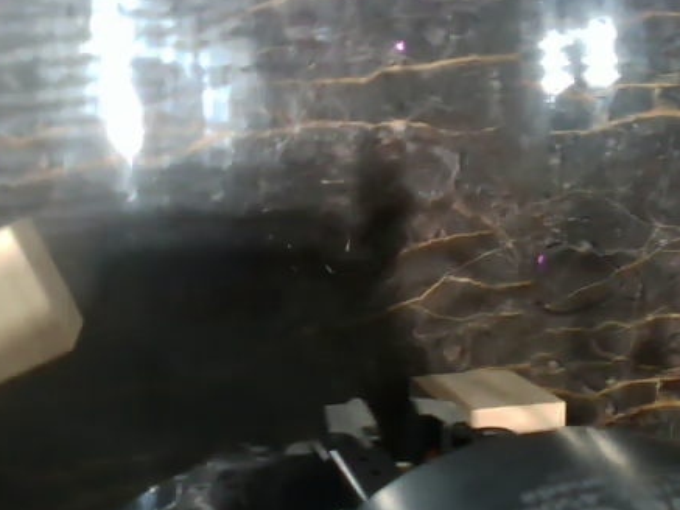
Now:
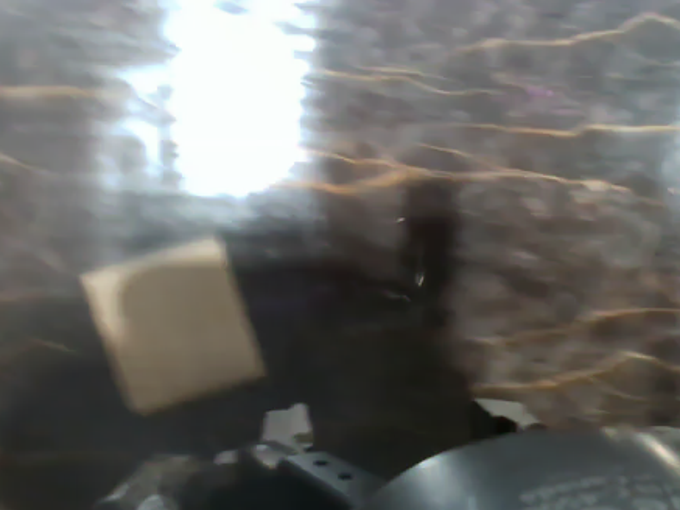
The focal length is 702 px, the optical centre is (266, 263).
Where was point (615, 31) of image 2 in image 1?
out of view
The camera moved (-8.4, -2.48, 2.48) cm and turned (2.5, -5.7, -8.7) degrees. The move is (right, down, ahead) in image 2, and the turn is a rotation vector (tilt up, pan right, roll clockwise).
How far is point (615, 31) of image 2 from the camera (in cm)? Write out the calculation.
In image 1: out of view, so can't triangulate
Depth: about 27.7 cm
